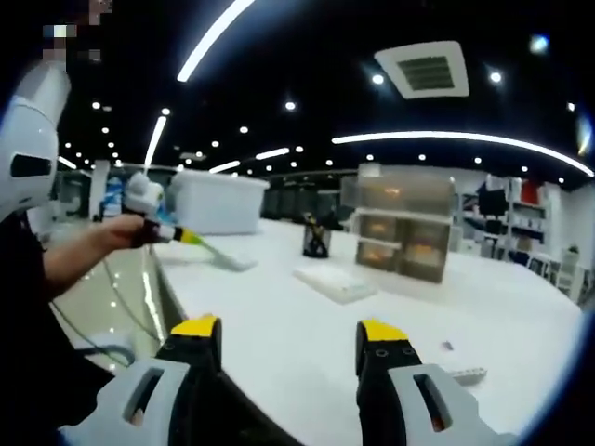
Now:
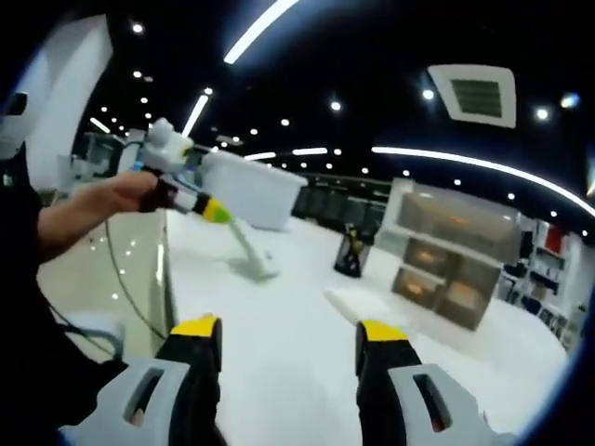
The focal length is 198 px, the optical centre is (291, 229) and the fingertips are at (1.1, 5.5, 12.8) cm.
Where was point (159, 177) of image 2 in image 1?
[144, 218]
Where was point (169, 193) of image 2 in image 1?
[154, 228]
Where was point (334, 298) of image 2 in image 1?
[303, 277]
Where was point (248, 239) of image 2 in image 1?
[222, 251]
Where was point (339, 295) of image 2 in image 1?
[308, 274]
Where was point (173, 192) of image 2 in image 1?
[156, 227]
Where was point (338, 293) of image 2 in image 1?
[307, 272]
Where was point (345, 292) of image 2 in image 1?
[312, 271]
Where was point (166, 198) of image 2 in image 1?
[152, 232]
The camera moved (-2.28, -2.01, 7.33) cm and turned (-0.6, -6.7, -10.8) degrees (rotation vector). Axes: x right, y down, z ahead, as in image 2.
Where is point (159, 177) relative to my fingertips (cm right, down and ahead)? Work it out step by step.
Match in image 1: (144, 218)
Lens distortion: too large to triangulate
Estimated depth ≈ 23.7 cm
Right of the camera ≈ -19.6 cm
Down from the camera ≈ -7.6 cm
From the fingertips = (right, down, depth) - fingertips = (-19.6, -7.6, 23.7) - (1.1, 5.5, 12.8) = (-20.7, -13.1, 10.9) cm
Between the fingers? no
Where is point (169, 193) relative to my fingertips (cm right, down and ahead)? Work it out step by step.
Match in image 1: (154, 228)
Lens distortion: too large to triangulate
Estimated depth ≈ 24.6 cm
Right of the camera ≈ -17.9 cm
Down from the camera ≈ -5.2 cm
From the fingertips = (right, down, depth) - fingertips = (-17.9, -5.2, 24.6) - (1.1, 5.5, 12.8) = (-19.0, -10.7, 11.8) cm
Between the fingers? no
